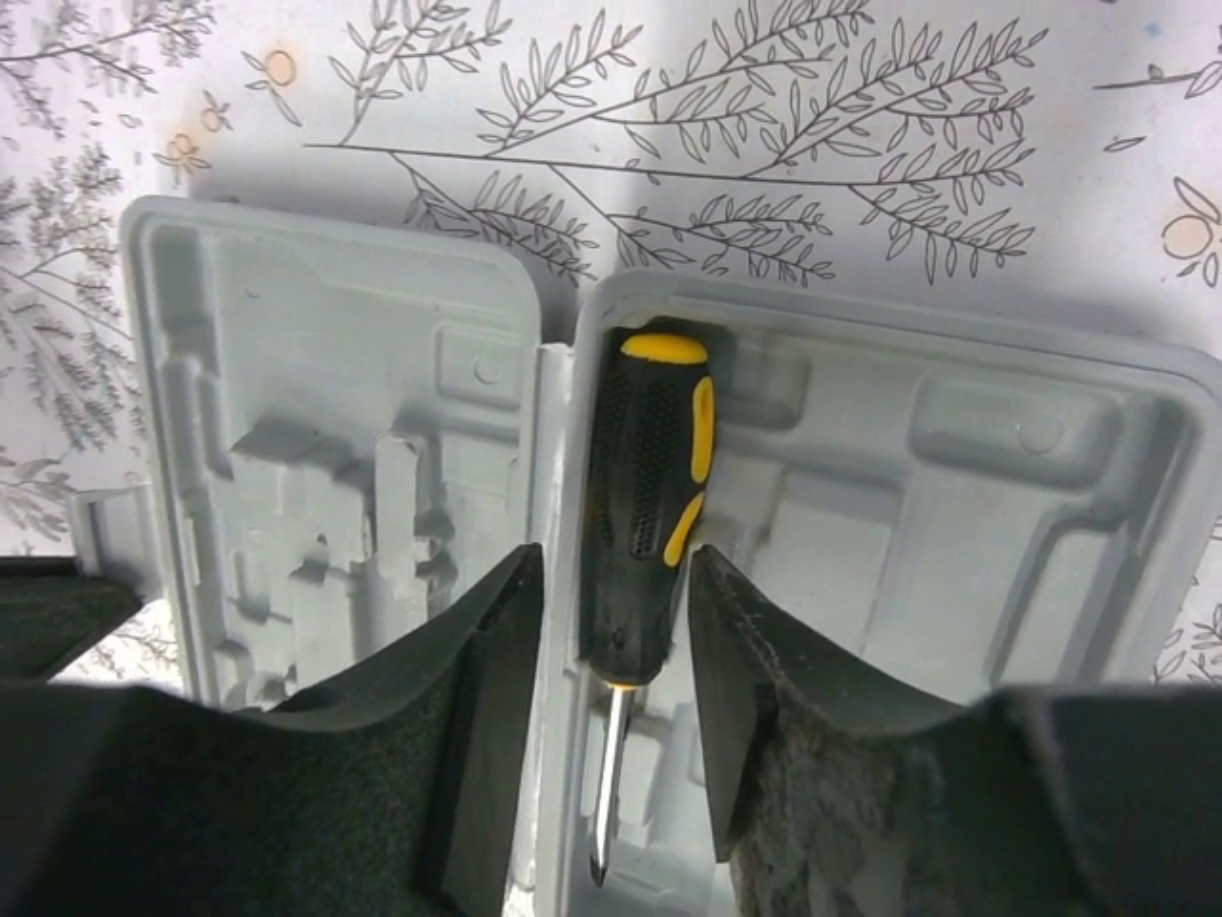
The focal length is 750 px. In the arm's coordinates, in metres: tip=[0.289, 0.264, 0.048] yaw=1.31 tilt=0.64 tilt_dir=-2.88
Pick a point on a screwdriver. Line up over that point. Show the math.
Screwdriver: pixel (652, 440)
Spot straight below the gripper: (639, 532)
Error right in the image ~ 0.003 m
Error up in the image ~ 0.021 m
Image right, in the arm's axes = (cos(yaw), sin(yaw)) = (cos(1.31), sin(1.31)) = (0.258, 0.966)
Image up, in the arm's axes = (-sin(yaw), cos(yaw)) = (-0.966, 0.258)
Move = error right * image right + error up * image up = 0.003 * (0.258, 0.966) + 0.021 * (-0.966, 0.258) = (-0.020, 0.008) m
New position = tip + move = (0.289, 0.264) + (-0.020, 0.008) = (0.269, 0.272) m
Length of the move = sqrt((-0.020)**2 + 0.008**2) = 0.022 m
Lined up to begin with (within 0.02 m)? 0.022 >= 0.02, so no
